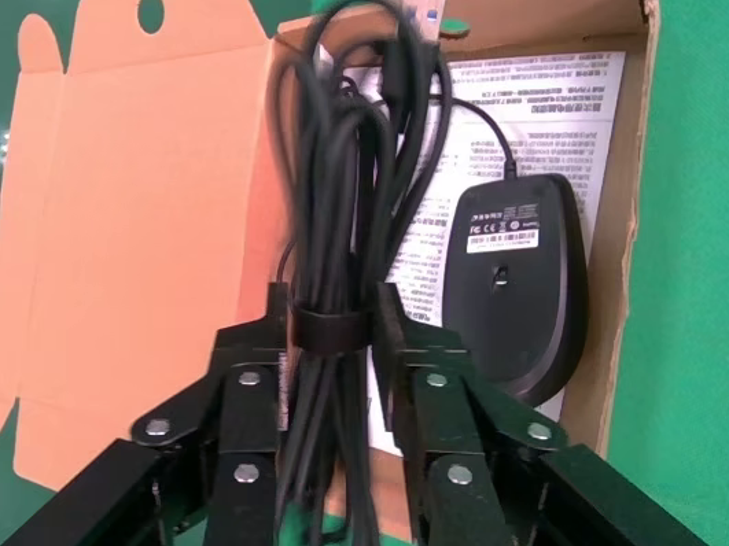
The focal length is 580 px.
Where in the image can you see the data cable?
(353, 162)

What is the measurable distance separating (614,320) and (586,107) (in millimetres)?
87

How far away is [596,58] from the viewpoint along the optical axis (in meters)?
0.255

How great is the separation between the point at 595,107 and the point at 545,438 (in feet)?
0.601

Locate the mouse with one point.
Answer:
(518, 279)

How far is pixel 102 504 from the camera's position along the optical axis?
0.082 m

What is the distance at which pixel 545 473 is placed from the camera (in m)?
0.102

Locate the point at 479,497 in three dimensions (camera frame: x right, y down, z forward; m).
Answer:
(0.016, 0.033, 0.090)

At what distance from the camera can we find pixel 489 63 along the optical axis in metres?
0.273

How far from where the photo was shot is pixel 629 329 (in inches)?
9.81

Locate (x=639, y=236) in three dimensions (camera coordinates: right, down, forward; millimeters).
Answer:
(106, -14, 252)

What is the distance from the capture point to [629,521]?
0.091 metres

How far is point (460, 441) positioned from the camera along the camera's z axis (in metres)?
0.102

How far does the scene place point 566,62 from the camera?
0.259m
